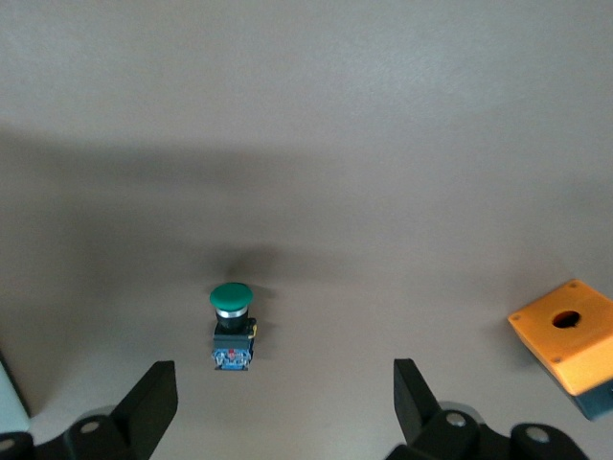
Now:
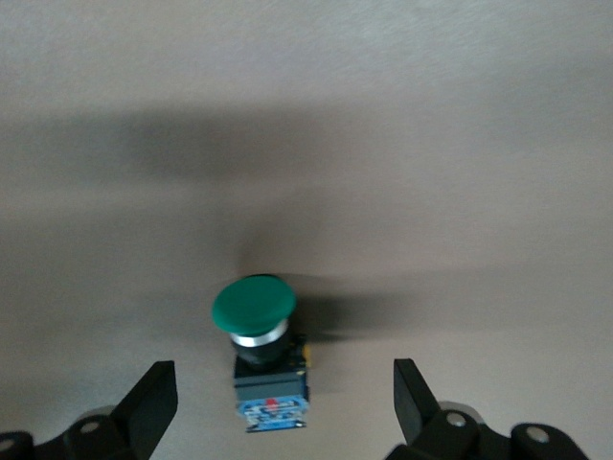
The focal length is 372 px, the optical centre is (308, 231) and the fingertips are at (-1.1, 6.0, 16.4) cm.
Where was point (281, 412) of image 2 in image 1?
[235, 359]
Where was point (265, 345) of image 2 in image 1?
[233, 318]
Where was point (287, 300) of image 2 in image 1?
[249, 296]
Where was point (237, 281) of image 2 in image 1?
[224, 284]
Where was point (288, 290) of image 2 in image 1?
[250, 292]
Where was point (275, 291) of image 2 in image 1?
[243, 292]
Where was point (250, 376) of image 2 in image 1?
[222, 334]
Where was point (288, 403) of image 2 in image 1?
[240, 354]
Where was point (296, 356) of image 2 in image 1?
[249, 328]
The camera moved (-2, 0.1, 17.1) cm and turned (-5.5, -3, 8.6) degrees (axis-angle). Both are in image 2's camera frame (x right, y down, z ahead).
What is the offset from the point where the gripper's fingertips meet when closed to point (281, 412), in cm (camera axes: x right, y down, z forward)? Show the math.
Match in image 1: (235, 359)
Lens distortion: small
Without the rotation = (235, 359) rotated by (5.5, 3, -8.6) degrees = (273, 327)
Disparity in y = 327 - 412 = -85 px
Pixels from centre = 327 - 231 = 96 px
Depth = (focal length · move down - pixels from centre · move ahead) / disparity = (372 · 0.1 - 96 · 17.1) / (-85) = (37.2 - 1641.6) / (-85) = -1604.4 / (-85) = 18.9 cm
Right of the camera = (x - centre x) · depth / focal length = (281 - 308) · 18.9 / 372 = -1.4 cm
Down from the camera = (y - centre y) · depth / focal length = (412 - 231) · 18.9 / 372 = 9.2 cm
From the fingertips = (right, down, depth) - fingertips = (-1.4, 9.2, 18.9) - (-1.1, 6.0, 16.4) = (-0.3, 3.2, 2.5) cm
Is that point where the fingertips would close? no
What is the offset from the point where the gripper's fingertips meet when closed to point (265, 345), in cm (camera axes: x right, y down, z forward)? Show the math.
Match in image 1: (233, 318)
Lens distortion: small
Without the rotation = (233, 318) rotated by (5.5, 3, -8.6) degrees = (265, 289)
Disparity in y = 289 - 345 = -56 px
Pixels from centre = 289 - 231 = 58 px
Depth = (focal length · move down - pixels from centre · move ahead) / disparity = (372 · 0.1 - 58 · 17.1) / (-56) = (37.2 - 991.8) / (-56) = -954.6 / (-56) = 17.0 cm
Right of the camera = (x - centre x) · depth / focal length = (265 - 308) · 17.0 / 372 = -2.0 cm
Down from the camera = (y - centre y) · depth / focal length = (345 - 231) · 17.0 / 372 = 5.2 cm
From the fingertips = (right, down, depth) - fingertips = (-2.0, 5.2, 17.0) - (-1.1, 6.0, 16.4) = (-0.9, -0.8, 0.6) cm
Is that point where the fingertips would close? maybe
